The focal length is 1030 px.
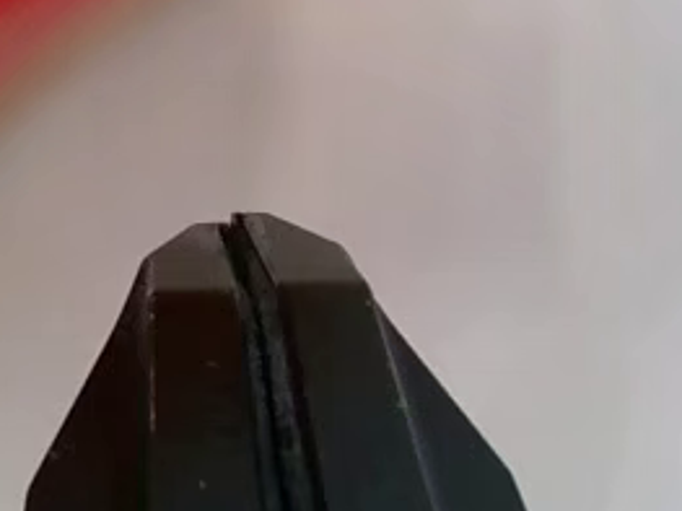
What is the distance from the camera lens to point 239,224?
87mm

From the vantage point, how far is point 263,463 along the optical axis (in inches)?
2.58

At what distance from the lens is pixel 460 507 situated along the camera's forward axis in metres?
0.066

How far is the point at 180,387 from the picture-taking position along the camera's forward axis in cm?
6.8

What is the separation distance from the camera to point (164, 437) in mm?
64

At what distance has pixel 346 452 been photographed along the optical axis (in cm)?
6.5

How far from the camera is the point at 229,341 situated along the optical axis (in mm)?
72

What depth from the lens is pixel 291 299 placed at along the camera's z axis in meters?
0.075
